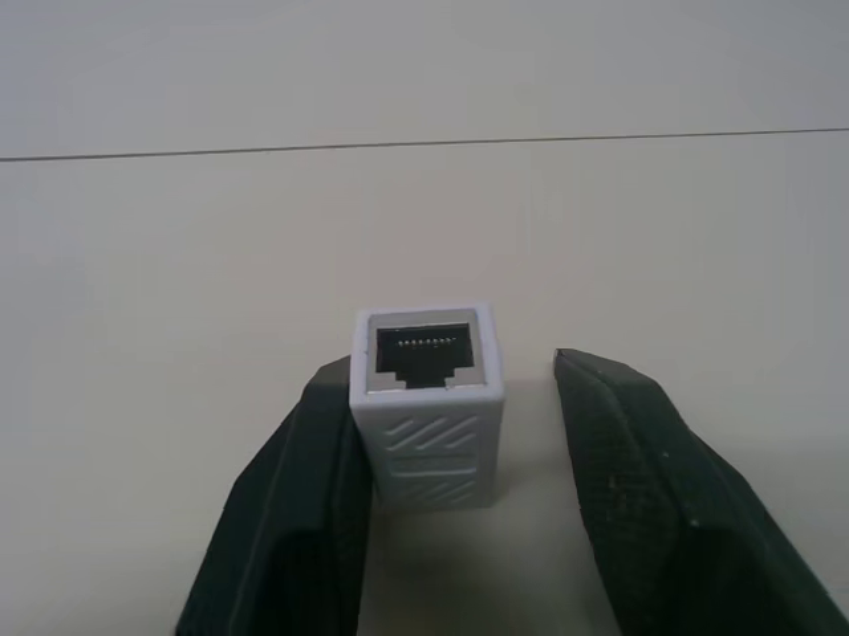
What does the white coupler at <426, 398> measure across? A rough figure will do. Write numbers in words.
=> twenty-one millimetres
